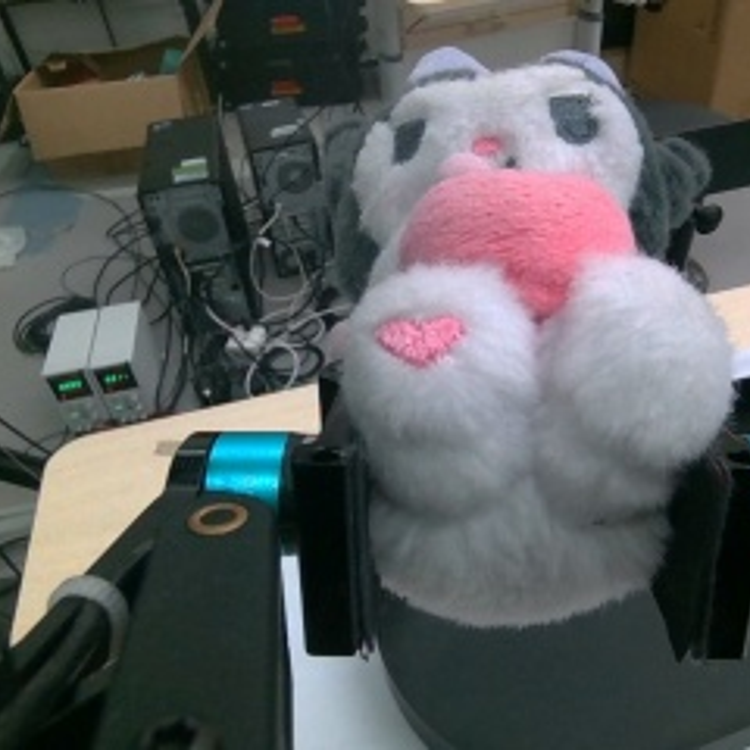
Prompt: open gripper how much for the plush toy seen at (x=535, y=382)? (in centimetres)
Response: Just about 4.4 centimeters.

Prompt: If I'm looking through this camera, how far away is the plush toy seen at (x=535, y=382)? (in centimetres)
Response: Estimated at 7.7 centimeters.

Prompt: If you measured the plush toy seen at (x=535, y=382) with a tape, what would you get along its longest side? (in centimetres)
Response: Estimated 7.5 centimeters.

